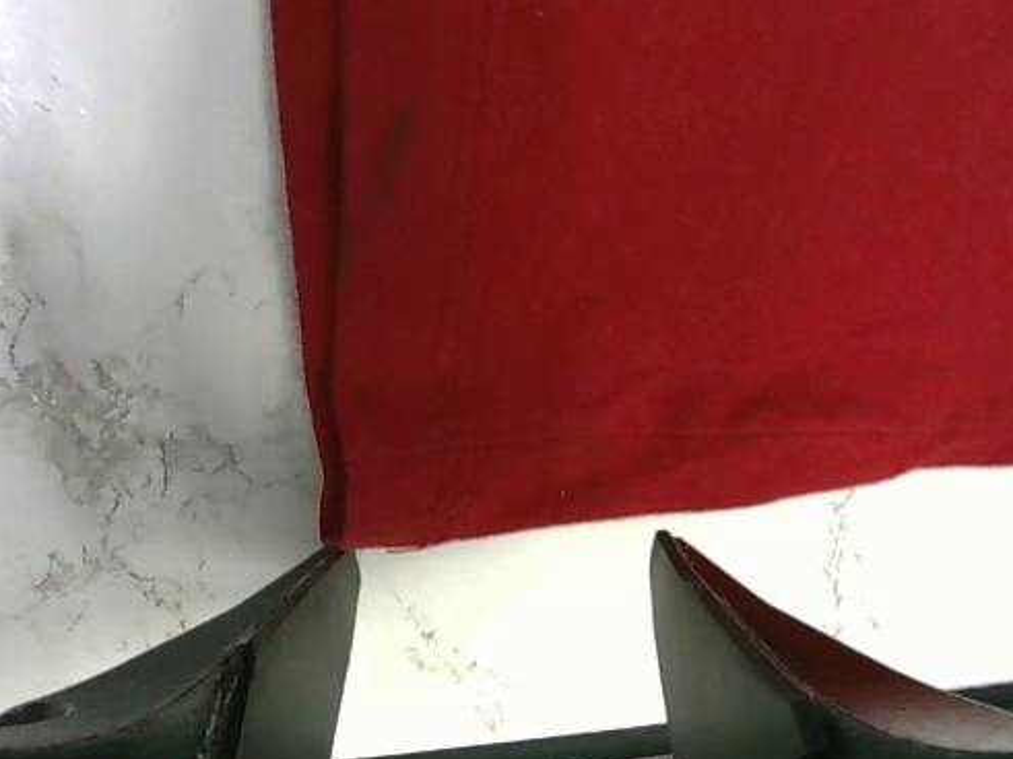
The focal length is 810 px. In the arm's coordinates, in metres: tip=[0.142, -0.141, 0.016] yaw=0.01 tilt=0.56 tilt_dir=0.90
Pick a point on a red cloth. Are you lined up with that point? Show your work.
Red cloth: pixel (665, 236)
Spot straight below the gripper: (476, 536)
Gap right in the picture ≈ 0.035 m
Gap up in the picture ≈ 0.056 m
Picture right, in the arm's axes = (cos(yaw), sin(yaw)) = (cos(0.01), sin(0.01)) = (1.000, 0.010)
Picture up, in the arm's axes = (-sin(yaw), cos(yaw)) = (-0.010, 1.000)
Move = gap right * picture right + gap up * picture up = 0.035 * (1.000, 0.010) + 0.056 * (-0.010, 1.000) = (0.034, 0.056) m
Goal = tip + move = (0.142, -0.141) + (0.034, 0.056) = (0.176, -0.085) m
Distance to move = sqrt(0.034^2 + 0.056^2) = 0.066 m
Lined up (within 0.02 m)? 0.066 >= 0.02, so no
